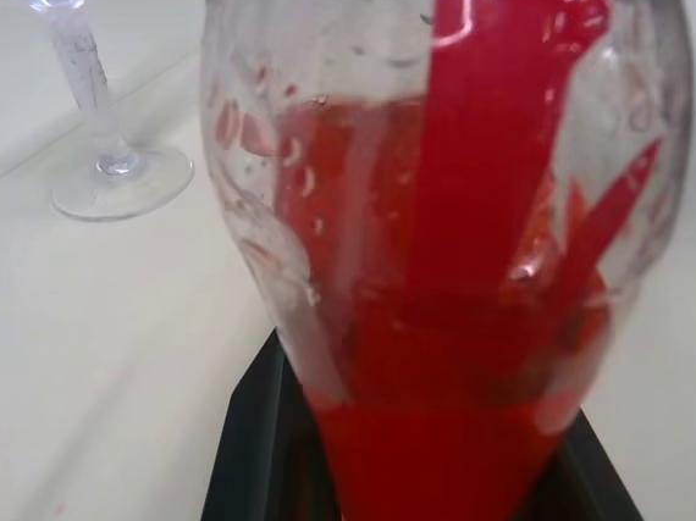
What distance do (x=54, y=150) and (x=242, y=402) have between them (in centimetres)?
29.8

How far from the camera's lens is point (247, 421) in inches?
2.45

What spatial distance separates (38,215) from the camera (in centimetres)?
24.9

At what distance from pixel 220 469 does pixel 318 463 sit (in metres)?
0.014

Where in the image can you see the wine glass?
(99, 138)

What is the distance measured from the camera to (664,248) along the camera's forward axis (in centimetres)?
18.0

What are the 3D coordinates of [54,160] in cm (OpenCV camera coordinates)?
(-17.8, -6.1, 28.6)

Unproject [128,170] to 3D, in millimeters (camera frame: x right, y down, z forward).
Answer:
(-122, -50, 264)

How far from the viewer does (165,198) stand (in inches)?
9.77

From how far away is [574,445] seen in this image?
0.065 m

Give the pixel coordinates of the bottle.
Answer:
[440,261]

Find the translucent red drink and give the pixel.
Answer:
(440, 444)

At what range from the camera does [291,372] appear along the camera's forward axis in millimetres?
69

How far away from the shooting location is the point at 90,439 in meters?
0.156

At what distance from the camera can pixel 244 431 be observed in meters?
0.061
